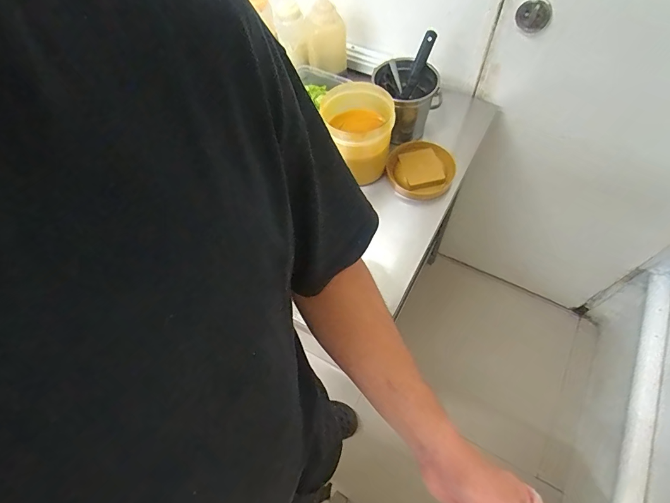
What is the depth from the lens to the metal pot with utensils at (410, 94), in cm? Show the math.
Opposite edges: (433, 30), (393, 145)
Real size across the line of sight: about 25.5 cm
Size in pixels = sqrt((433 - 393)^2 + (145 - 30)^2) = 122 px
Focal length: about 390 px
Distance = focal length * real size / size in pixels = 390 * 25.5 / 122 = 81.5 cm
